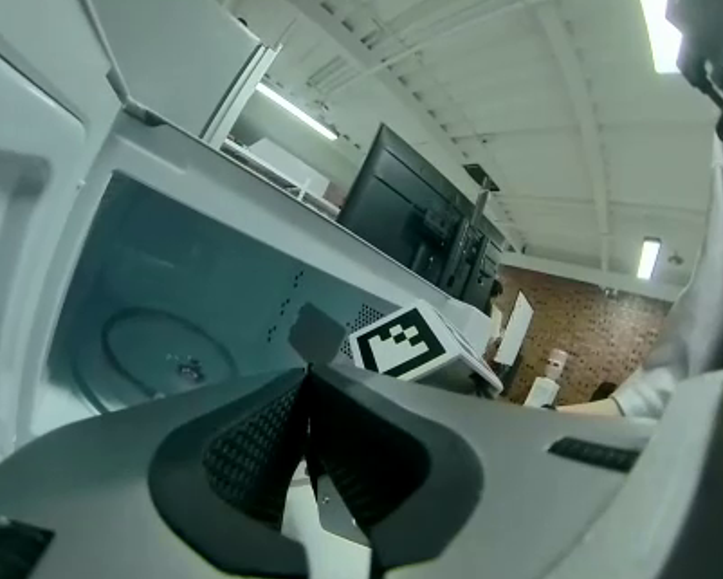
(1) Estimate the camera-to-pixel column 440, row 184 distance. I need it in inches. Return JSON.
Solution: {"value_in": 53.3}
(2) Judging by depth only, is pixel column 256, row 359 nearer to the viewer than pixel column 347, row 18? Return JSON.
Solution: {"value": true}
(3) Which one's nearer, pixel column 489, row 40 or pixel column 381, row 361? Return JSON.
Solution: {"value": "pixel column 381, row 361"}
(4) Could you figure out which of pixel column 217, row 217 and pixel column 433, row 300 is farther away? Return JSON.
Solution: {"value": "pixel column 433, row 300"}
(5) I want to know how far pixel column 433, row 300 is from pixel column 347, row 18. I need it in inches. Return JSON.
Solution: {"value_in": 104.3}
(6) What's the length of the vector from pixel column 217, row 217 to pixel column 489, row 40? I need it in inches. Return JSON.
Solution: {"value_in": 97.9}
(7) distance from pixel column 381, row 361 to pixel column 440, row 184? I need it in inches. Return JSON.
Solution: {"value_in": 53.8}
